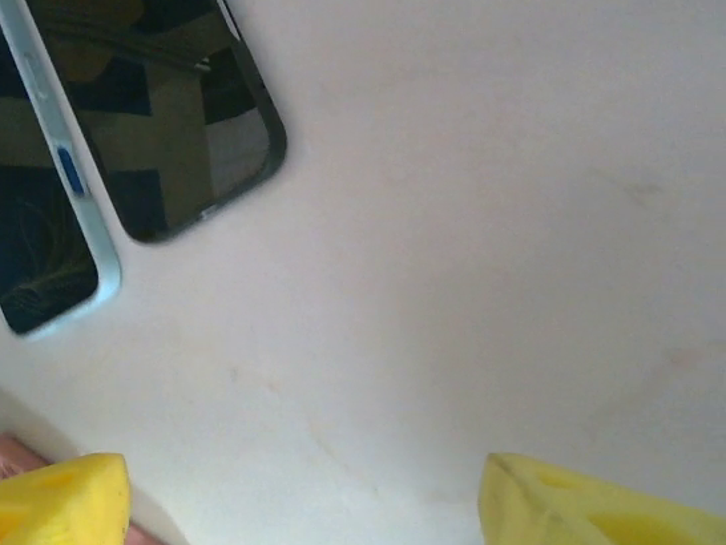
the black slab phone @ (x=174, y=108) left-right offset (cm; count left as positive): 4.5
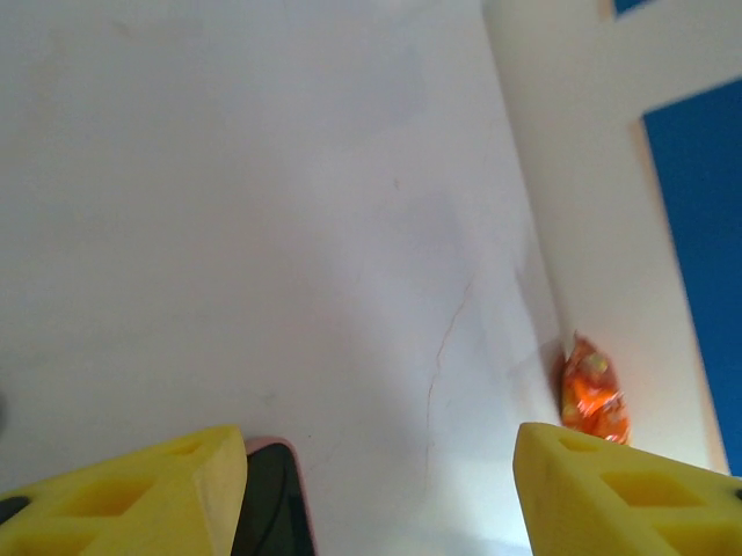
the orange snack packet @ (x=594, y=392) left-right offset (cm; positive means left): -21.9
